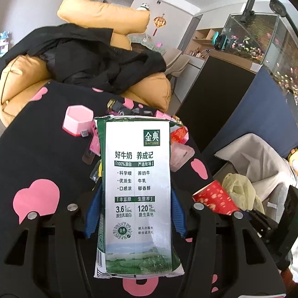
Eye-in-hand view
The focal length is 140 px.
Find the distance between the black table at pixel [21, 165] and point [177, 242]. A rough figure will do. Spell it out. two hundred ninety millimetres
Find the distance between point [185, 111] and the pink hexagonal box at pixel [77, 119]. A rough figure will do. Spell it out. seven hundred seventy-four millimetres
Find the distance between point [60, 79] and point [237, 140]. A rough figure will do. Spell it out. eight hundred four millimetres
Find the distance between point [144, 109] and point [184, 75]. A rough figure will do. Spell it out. two thousand five hundred eighty-one millimetres
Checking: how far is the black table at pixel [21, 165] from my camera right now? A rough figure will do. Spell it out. one hundred fifty-three millimetres
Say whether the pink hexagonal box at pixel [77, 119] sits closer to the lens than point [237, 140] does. yep
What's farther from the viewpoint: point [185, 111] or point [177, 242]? point [185, 111]
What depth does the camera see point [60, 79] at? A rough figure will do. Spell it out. four hundred fifteen millimetres
